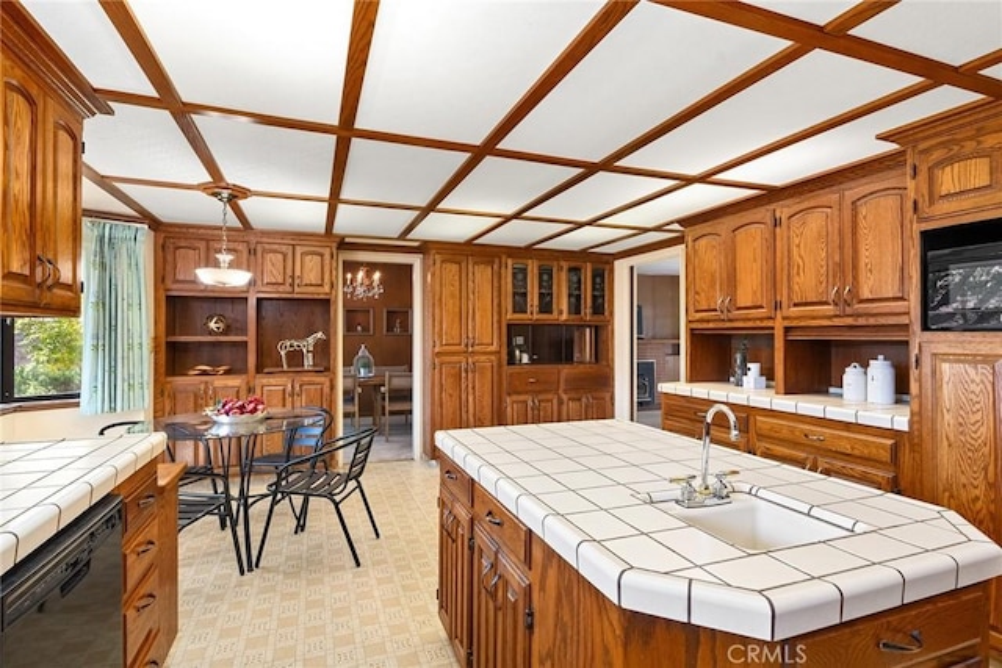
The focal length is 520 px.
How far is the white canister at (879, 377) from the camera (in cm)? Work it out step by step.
Edge pixels: (880, 354), (881, 405)
Real size ≈ 28.9 cm
Size in the image = √((881 − 880)² + (405 − 354)²) = 51 px
Depth = focal length × real size ÷ size in the image = 520 × 28.9 ÷ 51 = 294.7 cm
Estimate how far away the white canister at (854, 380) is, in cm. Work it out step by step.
Edge pixels: (854, 362), (854, 403)
Real size ≈ 24.8 cm
Size in the image = 403 − 362 = 41 px
Depth = focal length × real size ÷ size in the image = 520 × 24.8 ÷ 41 = 314.5 cm
